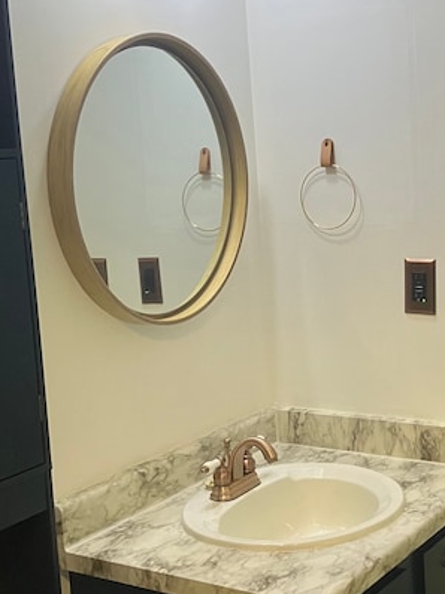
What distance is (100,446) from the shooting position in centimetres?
204

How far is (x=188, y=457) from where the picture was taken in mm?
2245

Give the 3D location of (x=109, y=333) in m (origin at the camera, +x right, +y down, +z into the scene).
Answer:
(-0.23, 0.07, 2.06)

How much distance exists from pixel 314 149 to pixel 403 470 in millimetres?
769

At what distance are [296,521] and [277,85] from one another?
40.1 inches

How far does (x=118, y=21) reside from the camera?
6.82ft

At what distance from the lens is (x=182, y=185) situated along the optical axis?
2232mm

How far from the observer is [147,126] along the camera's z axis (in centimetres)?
213

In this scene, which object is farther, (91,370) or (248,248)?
(248,248)

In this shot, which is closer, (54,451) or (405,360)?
(54,451)

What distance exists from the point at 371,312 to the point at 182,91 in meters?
0.68

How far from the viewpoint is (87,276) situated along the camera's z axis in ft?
6.41

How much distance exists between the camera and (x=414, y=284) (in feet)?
7.64

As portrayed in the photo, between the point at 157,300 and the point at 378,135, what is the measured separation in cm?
64

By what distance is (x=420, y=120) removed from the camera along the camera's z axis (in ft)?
7.44

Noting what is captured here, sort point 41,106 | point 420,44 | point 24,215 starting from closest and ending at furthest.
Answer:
point 24,215 → point 41,106 → point 420,44

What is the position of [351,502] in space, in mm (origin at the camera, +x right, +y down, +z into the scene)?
(273, 435, 2173)

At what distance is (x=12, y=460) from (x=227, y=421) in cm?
91

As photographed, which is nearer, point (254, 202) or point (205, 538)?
point (205, 538)

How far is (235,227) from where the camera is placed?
7.72 ft

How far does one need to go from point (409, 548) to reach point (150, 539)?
1.59ft

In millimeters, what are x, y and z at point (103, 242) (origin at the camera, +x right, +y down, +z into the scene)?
(-237, -109, 2020)

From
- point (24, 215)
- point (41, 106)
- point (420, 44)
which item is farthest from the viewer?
point (420, 44)
